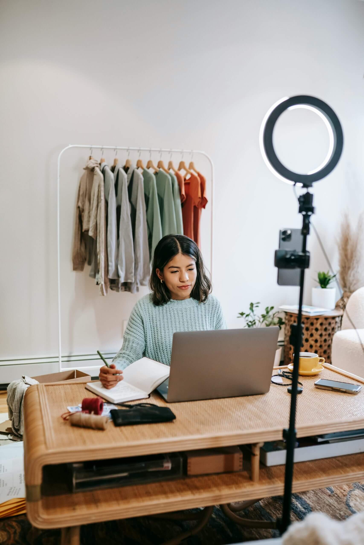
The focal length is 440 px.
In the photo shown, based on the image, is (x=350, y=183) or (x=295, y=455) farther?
(x=350, y=183)

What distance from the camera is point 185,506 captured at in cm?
105

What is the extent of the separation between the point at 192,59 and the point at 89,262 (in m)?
1.70

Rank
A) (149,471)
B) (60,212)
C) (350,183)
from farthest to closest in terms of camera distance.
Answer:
1. (350,183)
2. (60,212)
3. (149,471)

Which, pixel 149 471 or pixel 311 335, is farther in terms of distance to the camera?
pixel 311 335

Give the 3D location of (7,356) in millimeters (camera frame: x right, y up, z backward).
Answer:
(-1190, -575, -3027)

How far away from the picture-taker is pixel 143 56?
10.4 ft

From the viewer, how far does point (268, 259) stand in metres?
3.66

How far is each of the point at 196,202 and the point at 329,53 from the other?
191 cm

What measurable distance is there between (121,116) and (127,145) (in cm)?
20

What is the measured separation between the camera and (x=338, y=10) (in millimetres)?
3693

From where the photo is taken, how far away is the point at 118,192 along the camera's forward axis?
2.85m

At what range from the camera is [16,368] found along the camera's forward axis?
3029 mm

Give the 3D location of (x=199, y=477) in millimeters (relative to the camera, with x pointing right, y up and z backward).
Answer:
(45, -527, -1142)

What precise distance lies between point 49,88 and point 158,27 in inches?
36.2

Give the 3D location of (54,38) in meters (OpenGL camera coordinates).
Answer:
(-0.86, 1.58, -2.99)

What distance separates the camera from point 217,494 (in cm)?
107

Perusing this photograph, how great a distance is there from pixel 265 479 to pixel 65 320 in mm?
2252

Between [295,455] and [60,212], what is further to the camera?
[60,212]

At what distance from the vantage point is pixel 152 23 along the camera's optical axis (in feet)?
10.5

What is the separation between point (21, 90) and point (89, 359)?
190 cm

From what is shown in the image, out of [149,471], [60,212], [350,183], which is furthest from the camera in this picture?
[350,183]

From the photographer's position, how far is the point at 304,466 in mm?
1242
